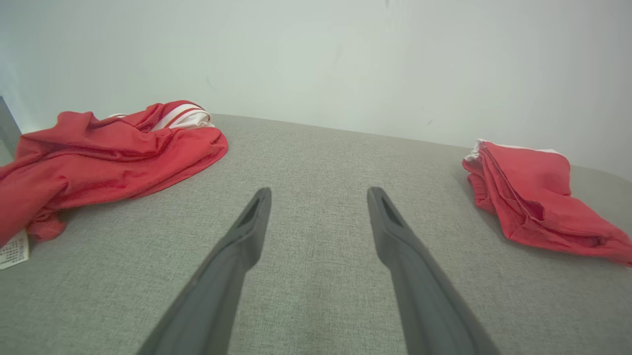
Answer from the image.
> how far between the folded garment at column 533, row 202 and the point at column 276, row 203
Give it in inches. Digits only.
10.5
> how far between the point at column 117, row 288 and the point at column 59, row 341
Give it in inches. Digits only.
1.8
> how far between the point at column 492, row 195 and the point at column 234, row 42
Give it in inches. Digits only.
24.5
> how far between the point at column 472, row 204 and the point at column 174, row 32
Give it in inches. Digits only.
28.7
